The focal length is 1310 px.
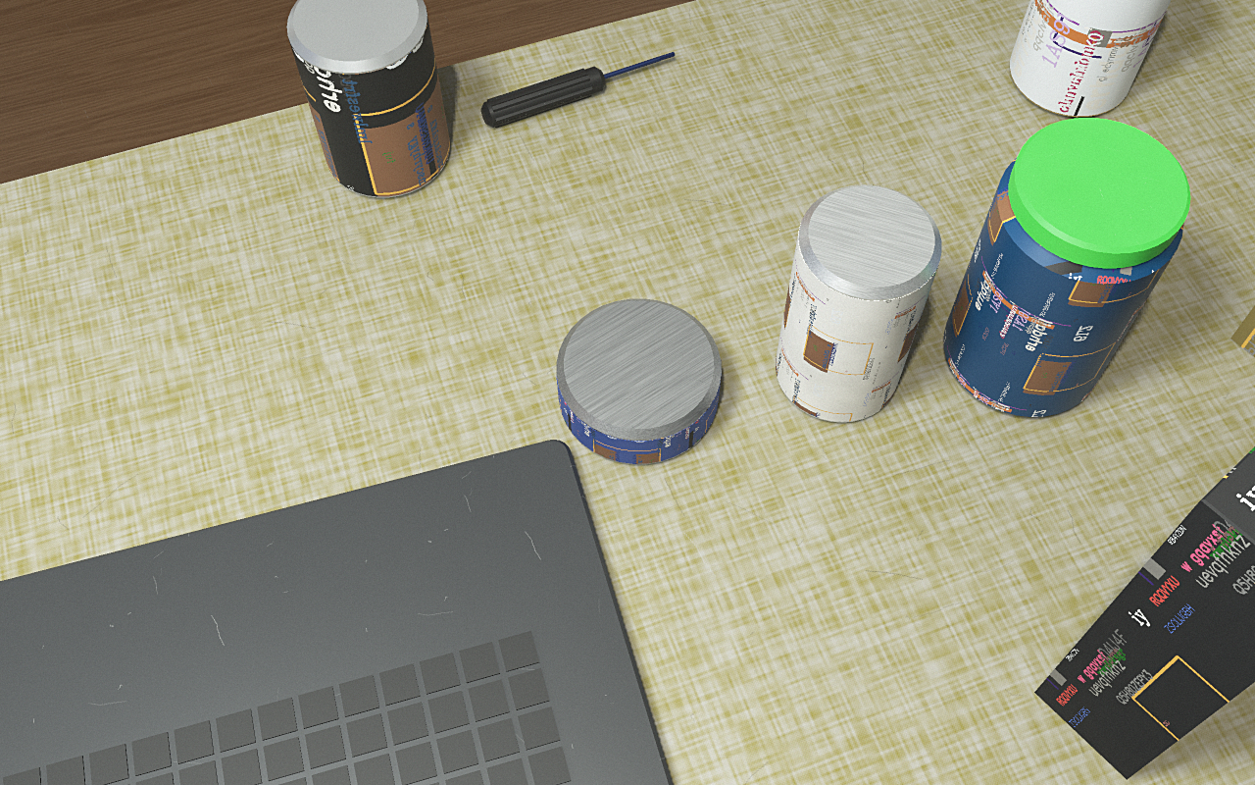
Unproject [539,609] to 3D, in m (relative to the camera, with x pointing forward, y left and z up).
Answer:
(0.629, 0.042, -0.104)

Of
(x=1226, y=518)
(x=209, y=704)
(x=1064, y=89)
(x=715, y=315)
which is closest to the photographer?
(x=1226, y=518)

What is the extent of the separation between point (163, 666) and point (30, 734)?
0.063m

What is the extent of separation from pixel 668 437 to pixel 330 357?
195 millimetres

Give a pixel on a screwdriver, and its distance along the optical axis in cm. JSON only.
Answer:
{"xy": [551, 93], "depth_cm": 79.1}

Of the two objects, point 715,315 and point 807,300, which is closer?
point 807,300

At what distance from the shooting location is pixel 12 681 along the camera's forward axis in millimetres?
611

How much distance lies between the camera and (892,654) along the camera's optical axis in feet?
2.065

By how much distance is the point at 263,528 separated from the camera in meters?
0.650

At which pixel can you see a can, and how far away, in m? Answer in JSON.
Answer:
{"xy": [855, 300], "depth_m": 0.593}

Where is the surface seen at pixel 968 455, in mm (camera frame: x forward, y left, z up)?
(683, -177, -33)

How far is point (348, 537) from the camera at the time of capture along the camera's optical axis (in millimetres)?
648

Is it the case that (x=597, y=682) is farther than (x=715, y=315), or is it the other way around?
(x=715, y=315)

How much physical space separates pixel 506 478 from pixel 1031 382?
269 mm

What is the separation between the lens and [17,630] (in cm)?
62.4

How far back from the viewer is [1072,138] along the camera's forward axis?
0.599 metres

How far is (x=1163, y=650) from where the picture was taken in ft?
1.674

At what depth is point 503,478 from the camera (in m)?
0.664

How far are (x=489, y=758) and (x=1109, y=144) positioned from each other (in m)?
0.395
